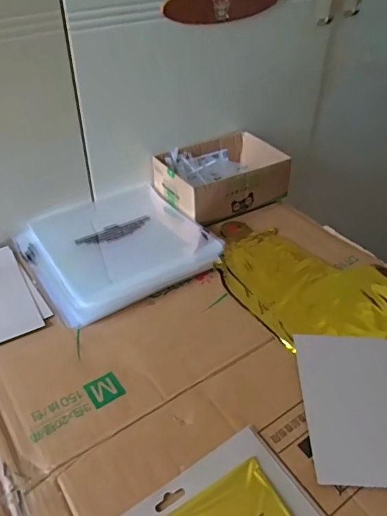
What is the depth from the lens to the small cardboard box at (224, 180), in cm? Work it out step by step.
Edges: (161, 196), (288, 155)
Actual span across the line of sight ≈ 21.5 cm
Span in pixels = sqrt((288 - 161)^2 + (196 - 155)^2) = 133 px
Focal length ≈ 450 px
Depth = focal length * actual span / span in pixels = 450 * 21.5 / 133 = 72.7 cm
